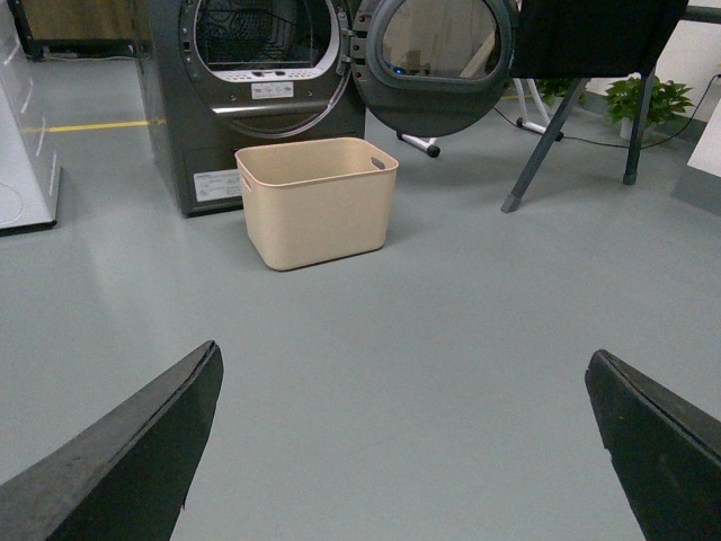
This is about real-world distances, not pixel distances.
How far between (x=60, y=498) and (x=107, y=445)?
10 mm

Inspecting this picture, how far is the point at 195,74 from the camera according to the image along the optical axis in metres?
1.105

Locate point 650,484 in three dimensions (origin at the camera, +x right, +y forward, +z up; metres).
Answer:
(0.053, 0.081, -0.038)

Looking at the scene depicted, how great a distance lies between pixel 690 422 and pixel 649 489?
0.053ft

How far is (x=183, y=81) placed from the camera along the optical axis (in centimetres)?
109.6

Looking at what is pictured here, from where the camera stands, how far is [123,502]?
2.63 inches

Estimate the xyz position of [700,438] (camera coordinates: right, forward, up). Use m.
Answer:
(0.055, 0.072, -0.026)

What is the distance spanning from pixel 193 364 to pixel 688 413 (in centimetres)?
9.1

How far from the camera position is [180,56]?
3.513 feet

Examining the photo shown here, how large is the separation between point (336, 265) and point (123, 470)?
112.6 cm

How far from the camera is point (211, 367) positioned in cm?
9.4

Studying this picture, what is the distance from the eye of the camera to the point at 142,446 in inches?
2.76

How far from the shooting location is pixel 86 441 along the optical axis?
6.7cm

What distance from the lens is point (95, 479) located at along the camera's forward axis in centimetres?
6.1

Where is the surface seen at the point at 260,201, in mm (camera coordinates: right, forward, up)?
(-229, 1040, 175)

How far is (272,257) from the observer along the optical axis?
111.1 cm
